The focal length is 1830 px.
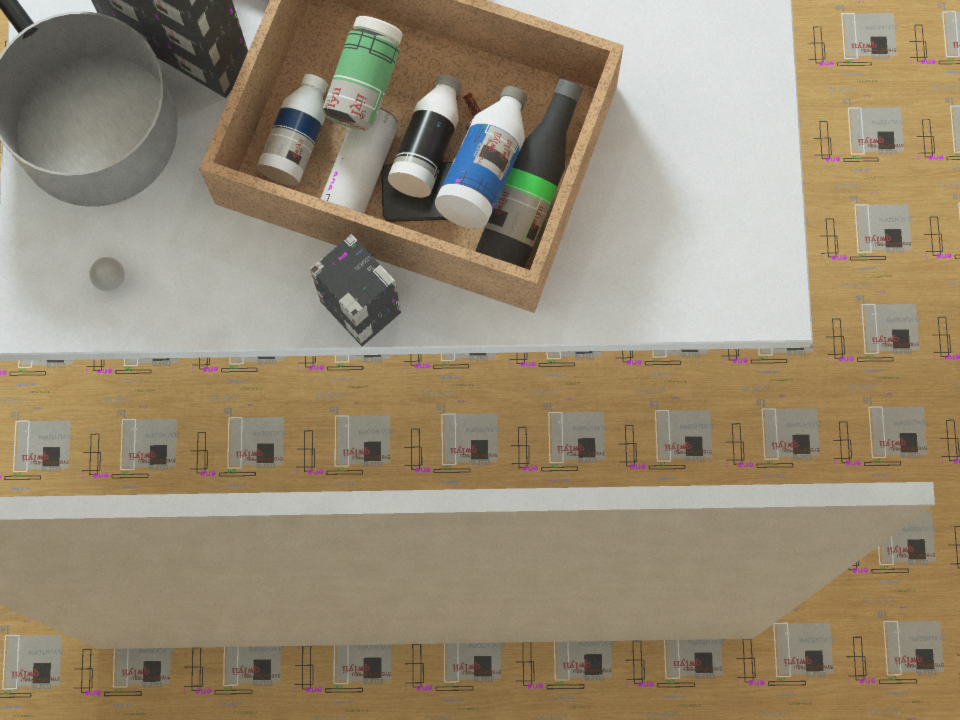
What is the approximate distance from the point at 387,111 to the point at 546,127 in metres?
0.192

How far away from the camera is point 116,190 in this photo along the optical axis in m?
2.130

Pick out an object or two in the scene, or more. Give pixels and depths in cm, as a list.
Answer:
- box (356, 290): 200.3 cm
- pot (84, 106): 219.4 cm

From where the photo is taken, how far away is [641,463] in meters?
2.784

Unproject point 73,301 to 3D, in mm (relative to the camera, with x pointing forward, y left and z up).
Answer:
(2138, 474, 68)

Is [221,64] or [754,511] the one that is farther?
[221,64]

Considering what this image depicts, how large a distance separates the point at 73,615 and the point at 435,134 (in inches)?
29.99

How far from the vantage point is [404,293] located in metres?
2.137

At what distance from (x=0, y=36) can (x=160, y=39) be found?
938mm

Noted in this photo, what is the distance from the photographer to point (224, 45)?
6.891ft

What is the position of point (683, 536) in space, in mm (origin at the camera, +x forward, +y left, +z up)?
(1748, -194, -168)

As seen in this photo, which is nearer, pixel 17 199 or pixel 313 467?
pixel 17 199

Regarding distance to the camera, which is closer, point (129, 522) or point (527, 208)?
point (129, 522)

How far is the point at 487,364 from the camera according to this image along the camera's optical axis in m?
2.824

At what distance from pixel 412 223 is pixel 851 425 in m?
0.946

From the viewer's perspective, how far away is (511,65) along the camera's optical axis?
7.231 feet

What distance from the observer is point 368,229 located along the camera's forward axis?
2043 millimetres

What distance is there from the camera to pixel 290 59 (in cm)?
220.8
